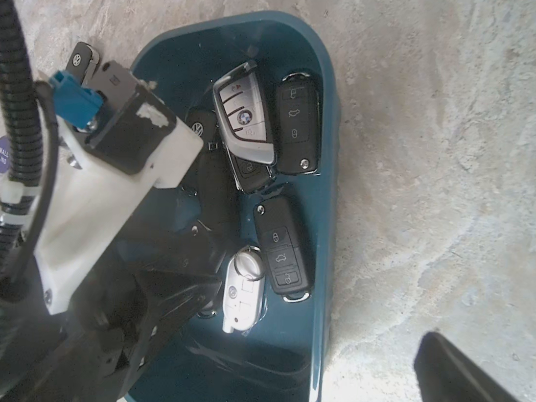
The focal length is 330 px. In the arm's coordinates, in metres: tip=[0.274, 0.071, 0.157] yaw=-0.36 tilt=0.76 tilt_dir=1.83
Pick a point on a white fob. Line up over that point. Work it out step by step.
White fob: pixel (244, 283)
Where the gripper would land: (363, 264)
Gap right in the image ~ -0.085 m
Gap up in the image ~ -0.018 m
Image right, in the arm's axes = (cos(yaw), sin(yaw)) = (cos(-0.36), sin(-0.36)) = (0.936, -0.352)
Image up, in the arm's axes = (-sin(yaw), cos(yaw)) = (0.352, 0.936)
Move = gap right * image right + gap up * image up = -0.085 * (0.936, -0.352) + (-0.018) * (0.352, 0.936) = (-0.086, 0.013) m
Target = tip + move = (0.274, 0.071) + (-0.086, 0.013) = (0.188, 0.084) m
Length of the move = sqrt((-0.086)**2 + 0.013**2) = 0.087 m
Lined up already (within 0.02 m)? 0.087 >= 0.02, so no
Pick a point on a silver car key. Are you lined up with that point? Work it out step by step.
Silver car key: pixel (237, 92)
Where the gripper would land: (363, 264)
Gap right in the image ~ -0.081 m
Gap up in the image ~ 0.115 m
Image right, in the arm's axes = (cos(yaw), sin(yaw)) = (cos(-0.36), sin(-0.36)) = (0.936, -0.352)
Image up, in the arm's axes = (-sin(yaw), cos(yaw)) = (0.352, 0.936)
Move = gap right * image right + gap up * image up = -0.081 * (0.936, -0.352) + 0.115 * (0.352, 0.936) = (-0.035, 0.136) m
Target = tip + move = (0.274, 0.071) + (-0.035, 0.136) = (0.239, 0.207) m
Length of the move = sqrt((-0.035)**2 + 0.136**2) = 0.140 m
Lined up (within 0.02 m)? 0.140 >= 0.02, so no
